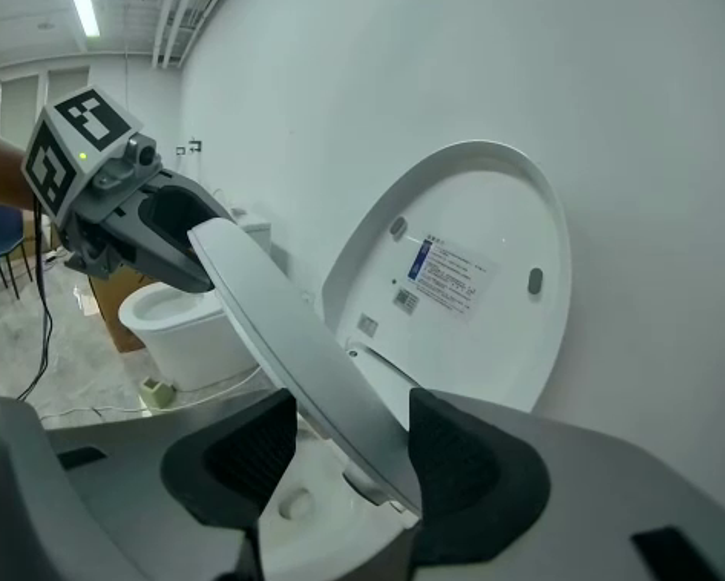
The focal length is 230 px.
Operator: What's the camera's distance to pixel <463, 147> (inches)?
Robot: 13.6in
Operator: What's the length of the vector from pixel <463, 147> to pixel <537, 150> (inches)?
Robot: 5.3in
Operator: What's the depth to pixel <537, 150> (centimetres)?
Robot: 31.7cm
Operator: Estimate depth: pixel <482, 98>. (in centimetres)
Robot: 34.7cm
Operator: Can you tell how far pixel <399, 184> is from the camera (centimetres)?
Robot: 41.3cm
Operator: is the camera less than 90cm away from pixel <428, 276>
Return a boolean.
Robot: True
